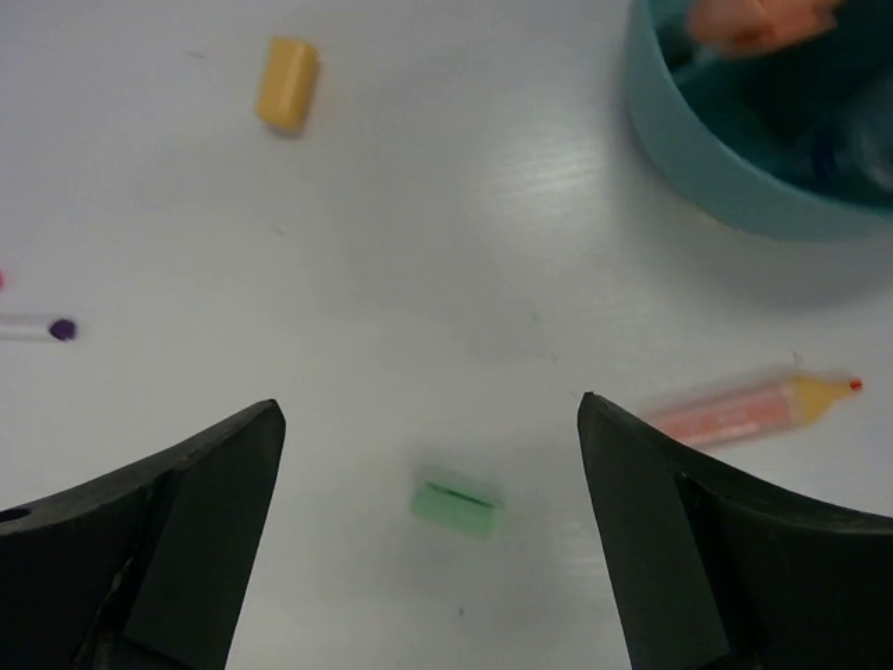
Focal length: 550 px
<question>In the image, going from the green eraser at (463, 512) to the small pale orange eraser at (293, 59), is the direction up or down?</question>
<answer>up</answer>
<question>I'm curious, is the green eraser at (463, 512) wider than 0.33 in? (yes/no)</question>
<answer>yes</answer>
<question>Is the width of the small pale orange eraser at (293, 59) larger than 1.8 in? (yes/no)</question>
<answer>no</answer>
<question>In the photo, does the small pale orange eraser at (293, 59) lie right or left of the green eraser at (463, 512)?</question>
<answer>left</answer>
